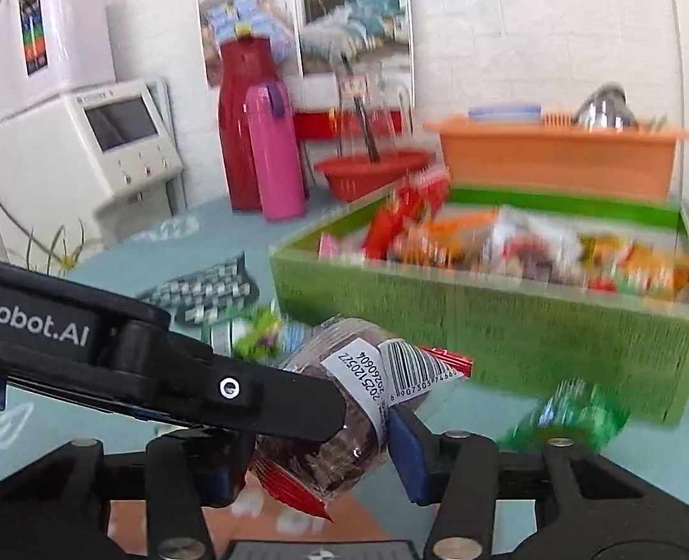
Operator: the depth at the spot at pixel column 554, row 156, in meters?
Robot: approx. 0.434 meters
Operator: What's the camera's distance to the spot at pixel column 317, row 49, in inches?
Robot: approx. 27.1 inches
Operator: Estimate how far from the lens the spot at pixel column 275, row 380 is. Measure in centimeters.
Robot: approx. 9.2 centimeters
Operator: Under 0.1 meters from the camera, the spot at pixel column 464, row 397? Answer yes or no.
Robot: no
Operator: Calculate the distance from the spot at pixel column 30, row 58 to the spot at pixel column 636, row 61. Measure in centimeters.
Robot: approx. 102.2 centimeters
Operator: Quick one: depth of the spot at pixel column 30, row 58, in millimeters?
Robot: approx. 665 millimeters
